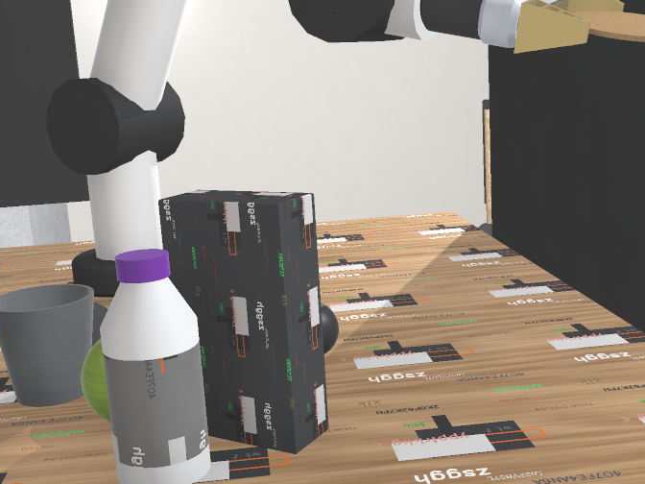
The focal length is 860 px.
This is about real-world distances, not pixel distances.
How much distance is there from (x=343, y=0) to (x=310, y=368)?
353 millimetres

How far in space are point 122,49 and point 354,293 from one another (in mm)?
343

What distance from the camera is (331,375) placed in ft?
2.151

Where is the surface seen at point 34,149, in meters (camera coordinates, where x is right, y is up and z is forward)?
(-0.366, 0.117, 1.093)

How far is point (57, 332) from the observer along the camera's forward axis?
0.614 meters

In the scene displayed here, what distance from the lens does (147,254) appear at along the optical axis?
0.492 metres

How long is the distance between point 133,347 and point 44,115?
2.281ft

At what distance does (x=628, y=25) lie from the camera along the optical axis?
2.205 ft

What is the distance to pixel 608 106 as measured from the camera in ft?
2.916

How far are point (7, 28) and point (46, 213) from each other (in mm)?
1632

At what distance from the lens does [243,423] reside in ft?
1.783

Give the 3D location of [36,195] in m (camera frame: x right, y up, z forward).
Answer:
(-0.366, 0.060, 1.105)

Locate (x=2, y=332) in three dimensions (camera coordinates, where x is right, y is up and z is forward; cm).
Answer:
(-22.9, -6.5, 61.5)

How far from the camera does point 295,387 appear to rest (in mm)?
522

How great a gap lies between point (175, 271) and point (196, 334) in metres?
0.064

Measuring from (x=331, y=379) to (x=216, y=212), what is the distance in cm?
19.0

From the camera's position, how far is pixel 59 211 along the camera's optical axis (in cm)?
280.8

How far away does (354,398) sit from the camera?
0.610 m
